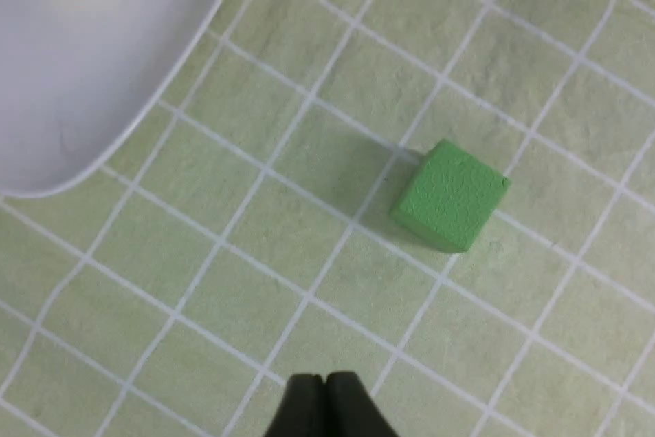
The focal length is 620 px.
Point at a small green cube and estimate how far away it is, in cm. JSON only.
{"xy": [443, 208], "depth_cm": 26.0}
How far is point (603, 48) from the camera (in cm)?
29.8
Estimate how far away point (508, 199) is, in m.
0.295
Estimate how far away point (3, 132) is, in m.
0.296
